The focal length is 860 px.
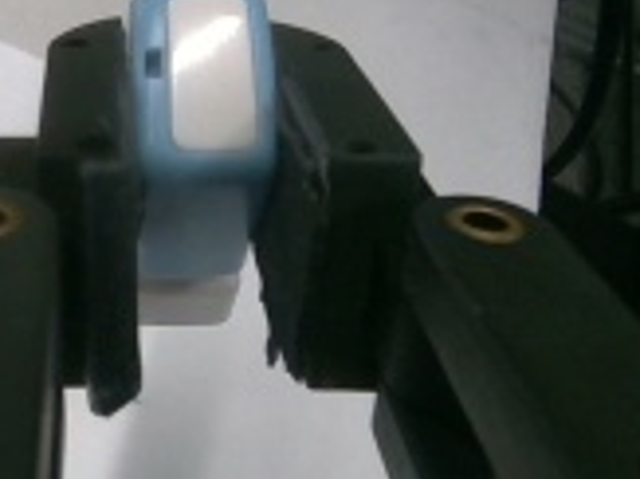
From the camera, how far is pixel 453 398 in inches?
3.28

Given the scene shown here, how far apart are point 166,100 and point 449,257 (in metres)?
0.038

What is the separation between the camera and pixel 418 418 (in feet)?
0.286

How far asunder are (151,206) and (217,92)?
0.60 inches

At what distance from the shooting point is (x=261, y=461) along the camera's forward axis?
181 mm

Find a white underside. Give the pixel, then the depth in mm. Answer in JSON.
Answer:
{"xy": [198, 107], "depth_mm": 97}

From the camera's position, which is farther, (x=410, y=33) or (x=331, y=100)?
(x=410, y=33)

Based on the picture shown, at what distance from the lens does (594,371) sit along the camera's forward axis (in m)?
0.067

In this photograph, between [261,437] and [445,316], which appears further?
[261,437]

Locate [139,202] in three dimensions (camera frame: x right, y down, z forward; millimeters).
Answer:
(-18, -4, 86)

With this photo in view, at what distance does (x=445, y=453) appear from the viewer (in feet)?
0.274

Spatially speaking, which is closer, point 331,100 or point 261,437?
point 331,100

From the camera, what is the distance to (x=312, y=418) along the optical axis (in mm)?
190

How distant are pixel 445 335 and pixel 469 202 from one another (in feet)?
0.052

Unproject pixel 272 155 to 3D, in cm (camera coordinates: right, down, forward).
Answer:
(-0.6, -1.0, 9.8)

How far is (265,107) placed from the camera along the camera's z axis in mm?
98

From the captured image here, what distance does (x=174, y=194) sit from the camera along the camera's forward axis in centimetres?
9.7

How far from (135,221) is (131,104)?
0.018 meters
